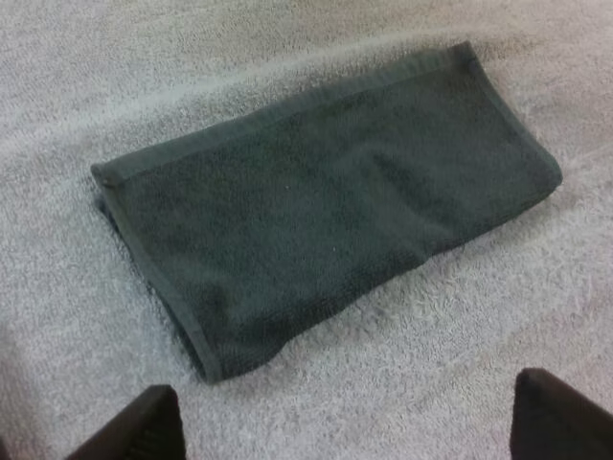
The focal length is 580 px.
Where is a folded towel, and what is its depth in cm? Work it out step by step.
Location: (325, 206)
Endpoints: (280, 99), (385, 280)
Size in pixels = √((385 − 280)² + (280 − 99)²) = 209 px
Real size ≈ 13.1 cm
Depth = focal length × real size / size in pixels = 580 × 13.1 / 209 = 36.4 cm
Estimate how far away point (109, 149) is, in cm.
32.4
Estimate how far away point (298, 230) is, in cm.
33.8
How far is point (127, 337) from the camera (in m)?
0.292
